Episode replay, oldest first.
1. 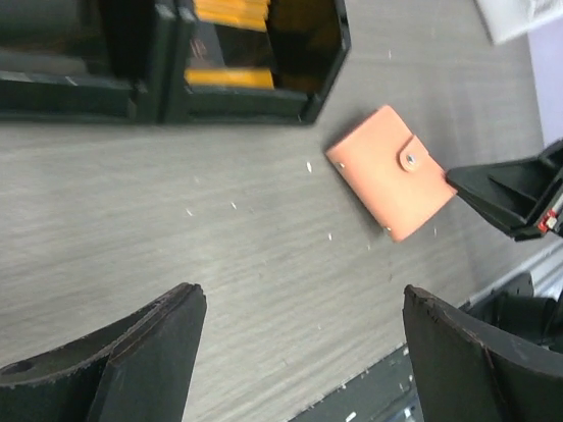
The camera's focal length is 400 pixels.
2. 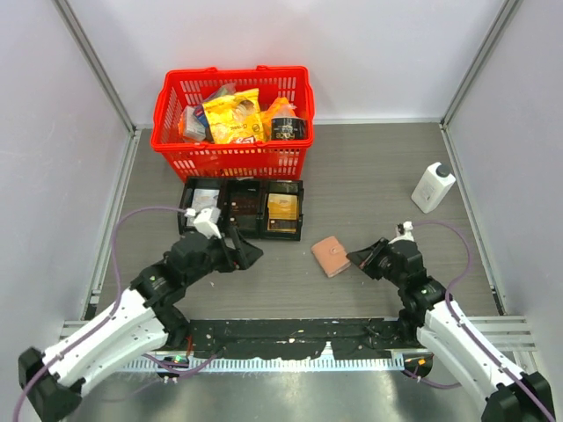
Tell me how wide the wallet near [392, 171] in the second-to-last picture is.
10 cm
